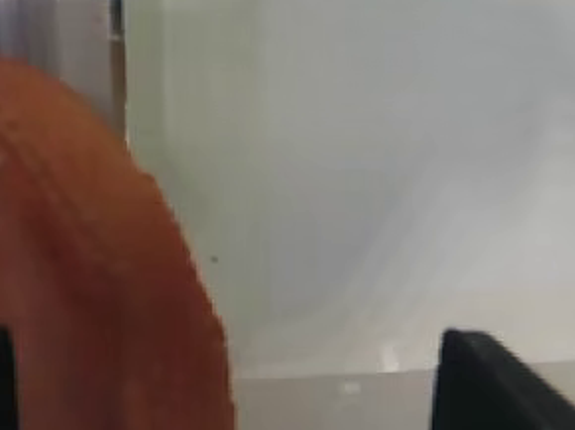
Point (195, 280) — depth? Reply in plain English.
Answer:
Looks like 13.8 cm.
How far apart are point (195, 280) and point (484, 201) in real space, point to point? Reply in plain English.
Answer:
I get 10.5 cm.
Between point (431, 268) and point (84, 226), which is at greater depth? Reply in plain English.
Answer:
Point (431, 268).
